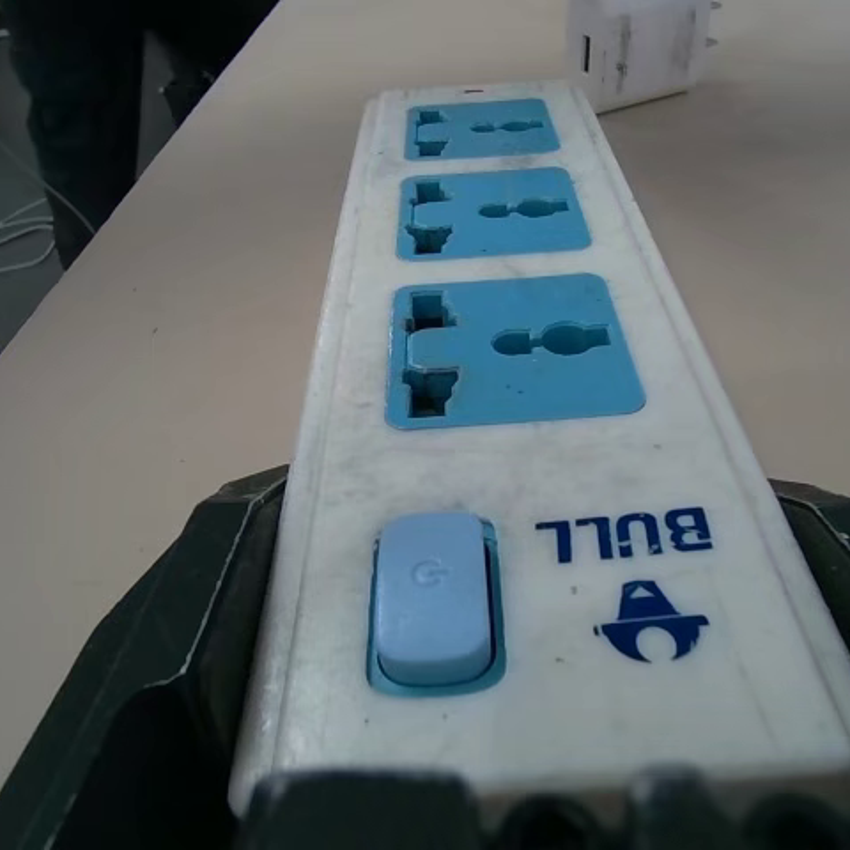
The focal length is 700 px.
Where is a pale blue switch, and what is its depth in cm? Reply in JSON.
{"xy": [431, 629], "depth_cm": 6.3}
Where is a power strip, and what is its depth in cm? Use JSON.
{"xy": [542, 583], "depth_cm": 6.8}
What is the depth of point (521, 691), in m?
0.06
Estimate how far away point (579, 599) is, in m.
0.07
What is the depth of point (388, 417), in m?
0.08
